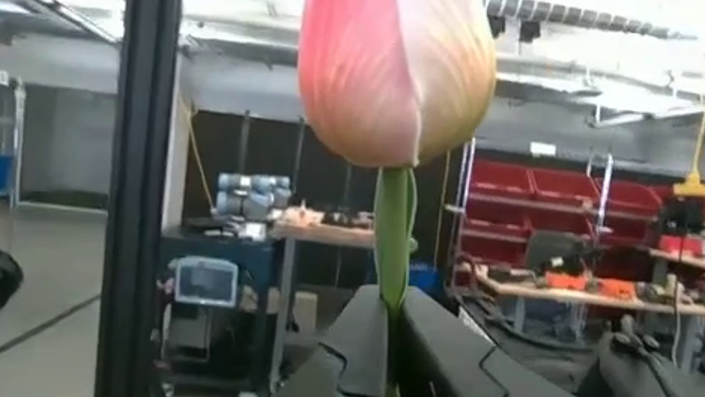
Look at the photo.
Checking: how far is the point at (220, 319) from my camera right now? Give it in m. 2.50
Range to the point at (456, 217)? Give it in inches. 161
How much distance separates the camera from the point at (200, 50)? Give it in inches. 182
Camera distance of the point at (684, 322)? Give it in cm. 307
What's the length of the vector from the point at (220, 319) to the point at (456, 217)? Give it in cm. 228
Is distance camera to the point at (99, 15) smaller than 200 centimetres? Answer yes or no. No
